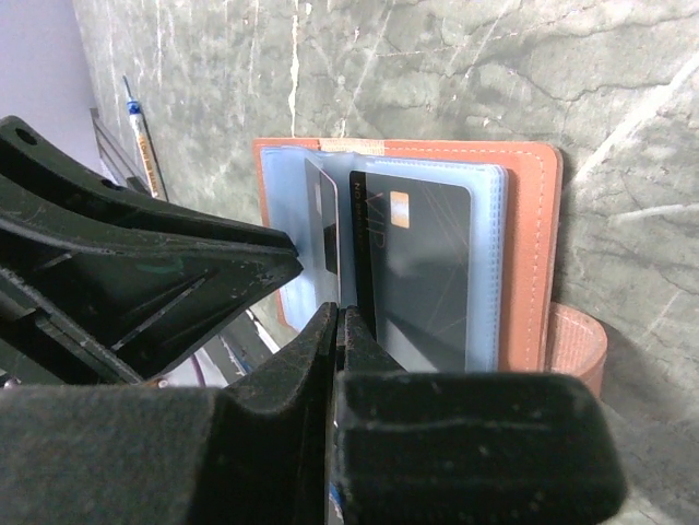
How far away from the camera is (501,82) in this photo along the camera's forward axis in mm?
108

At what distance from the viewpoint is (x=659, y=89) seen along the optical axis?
0.271 ft

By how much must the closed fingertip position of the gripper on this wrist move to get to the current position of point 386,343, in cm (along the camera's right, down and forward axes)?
(1.4, 1.4, 1.0)

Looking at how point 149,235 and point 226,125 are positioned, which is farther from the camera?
point 226,125

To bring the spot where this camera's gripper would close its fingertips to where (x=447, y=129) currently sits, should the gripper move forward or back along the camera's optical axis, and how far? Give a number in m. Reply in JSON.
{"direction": "back", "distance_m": 0.024}

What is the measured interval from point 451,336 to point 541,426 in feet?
0.327

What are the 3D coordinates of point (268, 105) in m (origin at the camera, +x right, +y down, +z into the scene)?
(-0.043, -0.074, 0.205)

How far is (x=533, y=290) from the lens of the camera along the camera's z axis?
10.9 cm

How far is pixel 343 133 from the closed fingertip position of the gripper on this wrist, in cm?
6.7

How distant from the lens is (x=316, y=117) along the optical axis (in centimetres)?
17.7

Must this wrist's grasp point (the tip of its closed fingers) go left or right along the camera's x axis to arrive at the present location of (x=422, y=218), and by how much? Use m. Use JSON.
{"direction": "right", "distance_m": 0.022}

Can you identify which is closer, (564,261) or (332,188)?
(564,261)

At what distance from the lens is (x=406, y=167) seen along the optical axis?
4.91 inches

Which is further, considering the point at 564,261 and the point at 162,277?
the point at 162,277

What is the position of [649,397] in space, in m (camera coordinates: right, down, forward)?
(0.069, 0.033, 0.100)

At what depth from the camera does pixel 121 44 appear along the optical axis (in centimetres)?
38.4

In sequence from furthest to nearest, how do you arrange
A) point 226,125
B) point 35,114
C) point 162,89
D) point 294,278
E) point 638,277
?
point 35,114
point 162,89
point 226,125
point 294,278
point 638,277

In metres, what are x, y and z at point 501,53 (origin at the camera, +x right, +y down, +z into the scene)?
(0.036, -0.051, 0.106)

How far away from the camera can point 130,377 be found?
0.171 m

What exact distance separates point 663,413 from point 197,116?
0.289m

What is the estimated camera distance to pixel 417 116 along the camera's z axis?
5.24 inches

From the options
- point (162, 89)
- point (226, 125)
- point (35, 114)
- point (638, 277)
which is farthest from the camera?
point (35, 114)

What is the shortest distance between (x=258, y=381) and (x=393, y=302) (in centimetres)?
7.4

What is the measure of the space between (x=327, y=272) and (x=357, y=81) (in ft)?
0.246

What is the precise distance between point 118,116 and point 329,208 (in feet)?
1.433

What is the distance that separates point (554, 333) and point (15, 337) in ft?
0.567

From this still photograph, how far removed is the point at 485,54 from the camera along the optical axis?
109 millimetres
